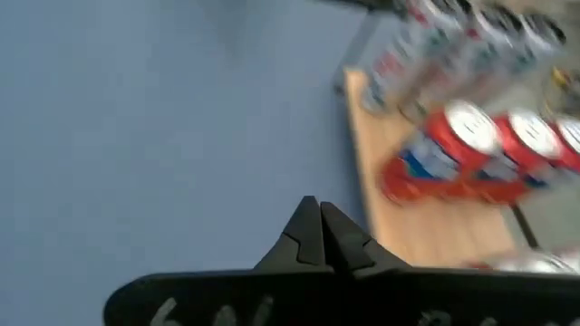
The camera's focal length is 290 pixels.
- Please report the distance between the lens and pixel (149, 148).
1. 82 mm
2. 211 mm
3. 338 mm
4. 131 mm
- 3
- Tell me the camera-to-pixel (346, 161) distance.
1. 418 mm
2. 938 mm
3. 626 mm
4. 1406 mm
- 1
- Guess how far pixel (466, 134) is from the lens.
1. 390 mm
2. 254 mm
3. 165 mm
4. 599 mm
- 2
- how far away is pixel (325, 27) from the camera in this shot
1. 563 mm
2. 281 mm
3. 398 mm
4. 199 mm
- 1
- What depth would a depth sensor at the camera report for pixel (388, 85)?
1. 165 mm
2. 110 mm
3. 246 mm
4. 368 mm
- 4
